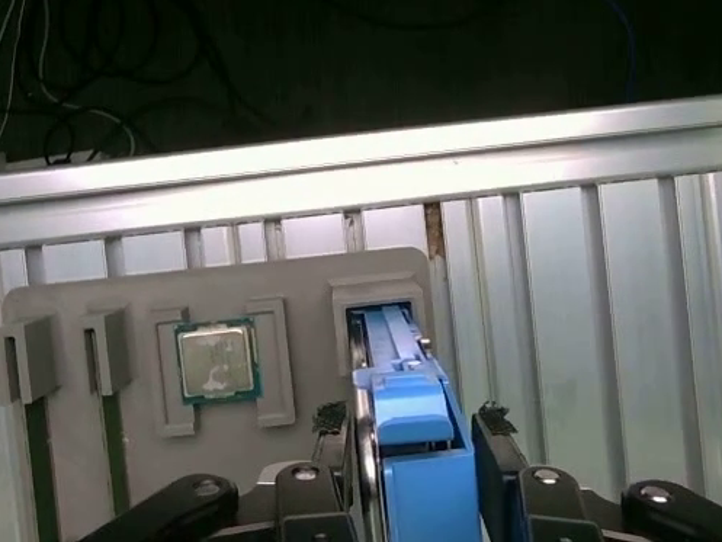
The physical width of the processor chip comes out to 4 cm.
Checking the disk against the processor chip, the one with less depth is the disk.
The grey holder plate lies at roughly 28 cm from the camera.
